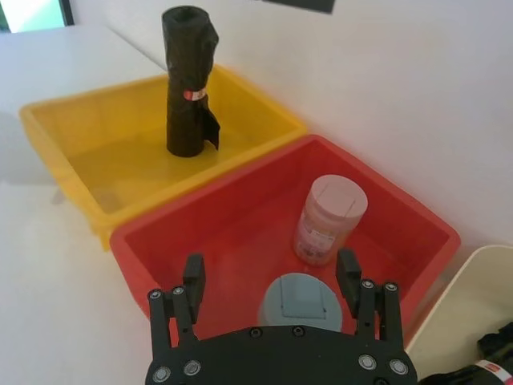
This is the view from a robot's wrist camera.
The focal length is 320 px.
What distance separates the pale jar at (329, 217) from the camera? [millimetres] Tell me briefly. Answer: The camera sees the pale jar at (329, 217) at a depth of 260 mm.
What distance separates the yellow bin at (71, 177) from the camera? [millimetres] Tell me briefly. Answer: The camera sees the yellow bin at (71, 177) at a depth of 247 mm.
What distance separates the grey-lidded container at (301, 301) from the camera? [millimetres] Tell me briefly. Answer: The camera sees the grey-lidded container at (301, 301) at a depth of 195 mm.
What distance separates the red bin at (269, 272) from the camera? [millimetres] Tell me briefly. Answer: The camera sees the red bin at (269, 272) at a depth of 300 mm.
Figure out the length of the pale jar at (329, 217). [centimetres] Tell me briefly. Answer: Tip to tip, the pale jar at (329, 217) measures about 8.9 cm.
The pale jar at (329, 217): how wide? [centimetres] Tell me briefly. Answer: Side to side, the width of the pale jar at (329, 217) is about 4.6 cm.
